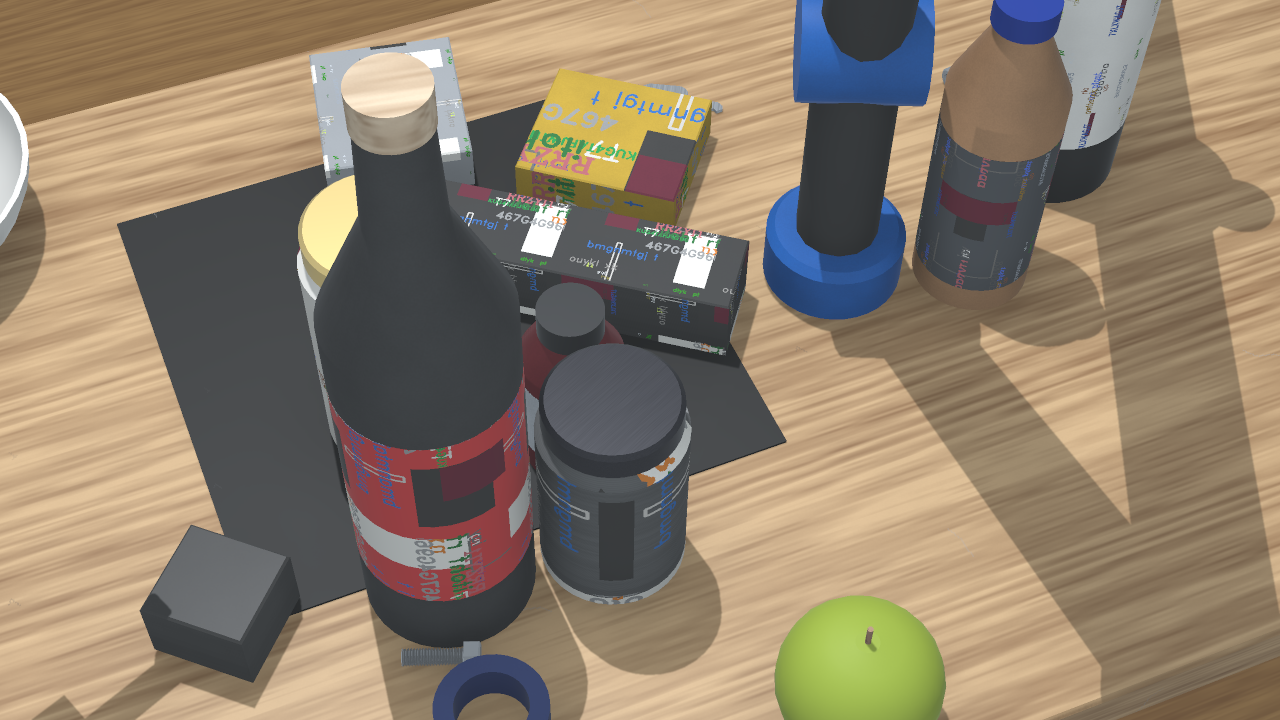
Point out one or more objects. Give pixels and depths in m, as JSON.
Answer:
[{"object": "block", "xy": [221, 603], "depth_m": 0.804}, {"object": "box", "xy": [614, 147], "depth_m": 0.980}]

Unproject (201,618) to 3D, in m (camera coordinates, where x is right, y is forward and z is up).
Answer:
(-0.183, 0.799, -0.108)

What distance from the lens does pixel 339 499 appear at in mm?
878

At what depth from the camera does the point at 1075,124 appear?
951mm

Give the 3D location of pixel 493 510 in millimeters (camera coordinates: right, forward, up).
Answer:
(-58, 762, -60)

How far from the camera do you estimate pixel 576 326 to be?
2.675ft

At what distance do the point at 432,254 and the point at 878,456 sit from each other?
31.0 centimetres

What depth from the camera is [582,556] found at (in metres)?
0.812

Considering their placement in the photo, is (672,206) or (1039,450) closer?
(1039,450)

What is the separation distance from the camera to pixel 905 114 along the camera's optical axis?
1035 millimetres

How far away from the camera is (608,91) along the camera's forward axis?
1005 mm

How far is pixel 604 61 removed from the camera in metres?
1.057

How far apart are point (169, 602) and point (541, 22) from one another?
42.3cm

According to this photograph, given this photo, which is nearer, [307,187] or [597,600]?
[597,600]

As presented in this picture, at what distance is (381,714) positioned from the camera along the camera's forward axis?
2.668ft

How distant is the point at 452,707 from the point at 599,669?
0.069 metres

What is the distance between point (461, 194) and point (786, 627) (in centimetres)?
27.1
